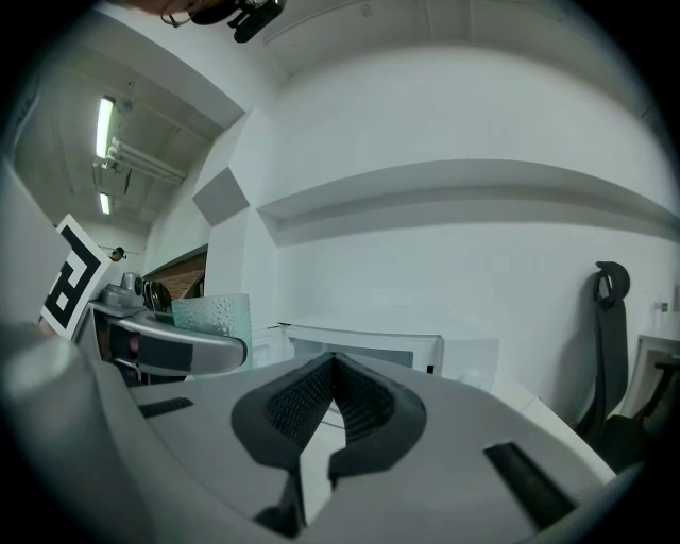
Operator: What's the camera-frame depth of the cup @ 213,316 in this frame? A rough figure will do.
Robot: Approximately 4 inches.
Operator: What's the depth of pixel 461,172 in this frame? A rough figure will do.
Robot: Approximately 16 inches.
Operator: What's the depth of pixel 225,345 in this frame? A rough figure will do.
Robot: Approximately 4 inches.
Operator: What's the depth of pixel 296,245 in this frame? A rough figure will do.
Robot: Approximately 29 inches.
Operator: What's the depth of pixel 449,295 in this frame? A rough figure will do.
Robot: Approximately 18 inches.
